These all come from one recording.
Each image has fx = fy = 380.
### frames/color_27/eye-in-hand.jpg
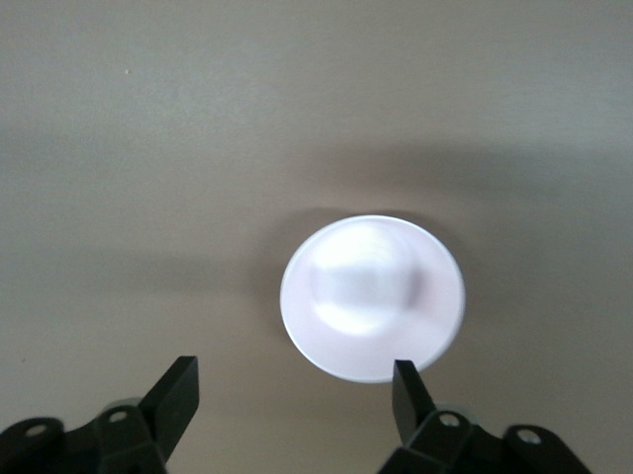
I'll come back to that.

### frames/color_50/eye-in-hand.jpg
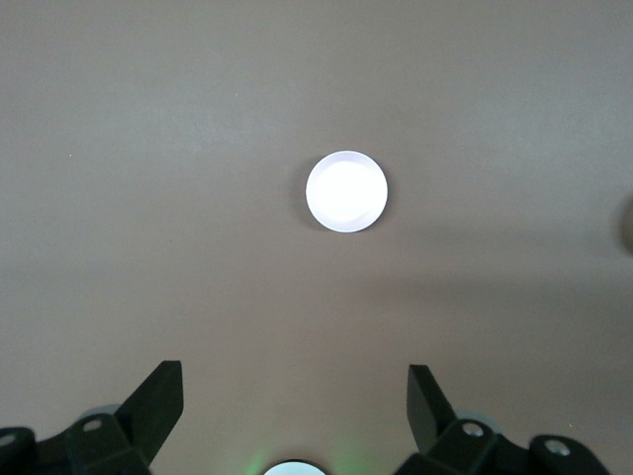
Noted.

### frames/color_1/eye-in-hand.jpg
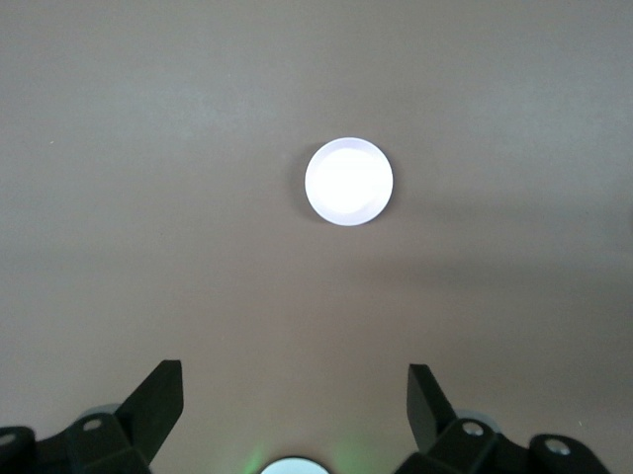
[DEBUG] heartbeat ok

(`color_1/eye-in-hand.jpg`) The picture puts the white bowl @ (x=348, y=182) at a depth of 22 in.
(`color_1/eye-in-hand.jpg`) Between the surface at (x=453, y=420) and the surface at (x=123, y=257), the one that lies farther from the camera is the surface at (x=123, y=257).
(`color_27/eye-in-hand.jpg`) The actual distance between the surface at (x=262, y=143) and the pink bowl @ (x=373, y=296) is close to 5 in.
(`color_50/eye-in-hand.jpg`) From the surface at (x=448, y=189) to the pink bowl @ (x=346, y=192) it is 6 in.
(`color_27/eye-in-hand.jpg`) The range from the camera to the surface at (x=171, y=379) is 5 in.
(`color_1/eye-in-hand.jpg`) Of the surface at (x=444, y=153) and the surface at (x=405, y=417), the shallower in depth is the surface at (x=444, y=153).
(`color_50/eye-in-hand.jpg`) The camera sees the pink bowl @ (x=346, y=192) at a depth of 24 in.
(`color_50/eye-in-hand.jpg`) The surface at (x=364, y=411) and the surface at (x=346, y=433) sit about 2 in from each other.
